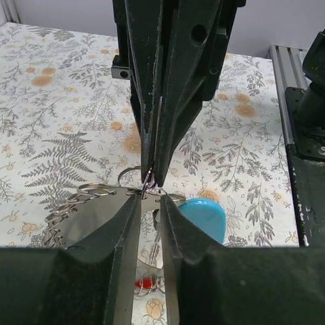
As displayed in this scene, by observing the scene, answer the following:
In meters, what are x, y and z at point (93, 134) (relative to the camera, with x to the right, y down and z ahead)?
(-0.112, -0.046, 0.426)

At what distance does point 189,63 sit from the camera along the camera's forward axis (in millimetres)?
133

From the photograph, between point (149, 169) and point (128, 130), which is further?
point (128, 130)

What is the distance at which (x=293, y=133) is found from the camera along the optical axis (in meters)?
0.45

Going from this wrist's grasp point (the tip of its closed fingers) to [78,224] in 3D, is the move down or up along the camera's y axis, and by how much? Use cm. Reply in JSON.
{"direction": "down", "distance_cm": 2.0}

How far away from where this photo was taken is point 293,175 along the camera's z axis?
0.39m

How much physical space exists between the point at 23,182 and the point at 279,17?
2.231ft

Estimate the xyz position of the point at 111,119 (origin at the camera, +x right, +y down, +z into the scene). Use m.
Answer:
(-0.088, -0.076, 0.456)

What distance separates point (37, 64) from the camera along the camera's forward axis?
1.850 feet

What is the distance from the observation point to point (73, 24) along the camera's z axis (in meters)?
0.74

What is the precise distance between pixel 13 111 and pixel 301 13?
67.7 centimetres

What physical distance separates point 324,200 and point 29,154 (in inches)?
16.75

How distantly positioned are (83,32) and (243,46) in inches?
17.70

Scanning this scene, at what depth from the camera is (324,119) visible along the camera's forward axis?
17.29 inches

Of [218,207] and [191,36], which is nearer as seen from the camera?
[191,36]

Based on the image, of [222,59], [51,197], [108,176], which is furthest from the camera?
[108,176]

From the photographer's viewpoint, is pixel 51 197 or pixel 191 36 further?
pixel 51 197

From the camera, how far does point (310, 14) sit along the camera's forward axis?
0.64 m

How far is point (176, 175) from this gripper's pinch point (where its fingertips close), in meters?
0.23

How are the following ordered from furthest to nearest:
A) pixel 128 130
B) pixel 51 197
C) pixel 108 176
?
1. pixel 128 130
2. pixel 108 176
3. pixel 51 197

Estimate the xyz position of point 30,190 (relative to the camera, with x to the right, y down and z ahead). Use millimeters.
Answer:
(-176, 37, 345)

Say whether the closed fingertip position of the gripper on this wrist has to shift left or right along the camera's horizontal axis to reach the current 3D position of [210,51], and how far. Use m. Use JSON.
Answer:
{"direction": "right", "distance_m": 0.036}

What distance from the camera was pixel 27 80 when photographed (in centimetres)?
52.3

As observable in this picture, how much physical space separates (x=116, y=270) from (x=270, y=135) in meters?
0.45

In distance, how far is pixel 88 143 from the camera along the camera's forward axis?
0.41 m

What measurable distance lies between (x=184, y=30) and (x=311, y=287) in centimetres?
12.6

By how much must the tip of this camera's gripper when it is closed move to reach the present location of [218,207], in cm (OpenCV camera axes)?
(4.3, 0.8, 2.1)
